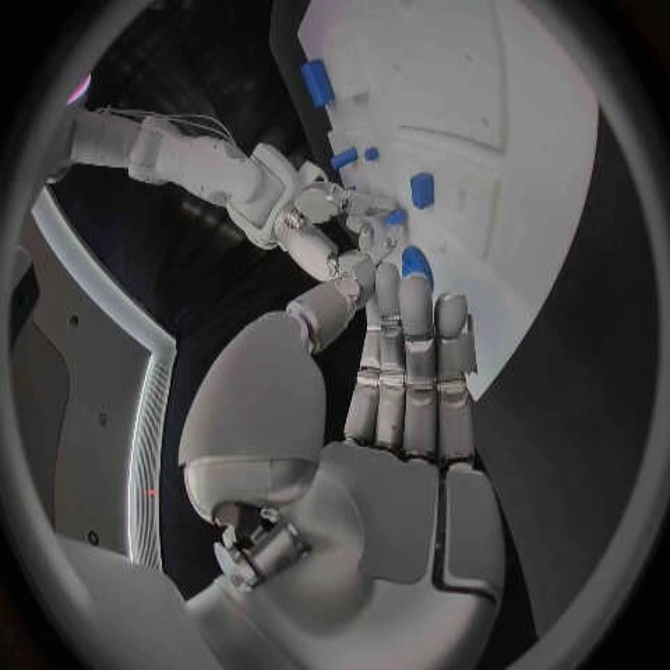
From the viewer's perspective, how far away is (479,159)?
3.11 inches

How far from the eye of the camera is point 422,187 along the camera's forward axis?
0.13m

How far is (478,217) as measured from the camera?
3.99 inches
